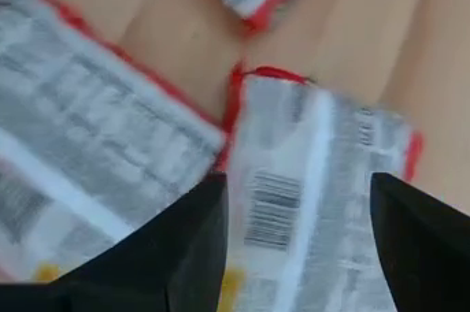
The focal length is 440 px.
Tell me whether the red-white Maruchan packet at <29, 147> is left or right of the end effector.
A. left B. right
A
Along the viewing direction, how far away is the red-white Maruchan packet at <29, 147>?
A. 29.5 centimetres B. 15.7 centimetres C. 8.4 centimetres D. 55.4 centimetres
B
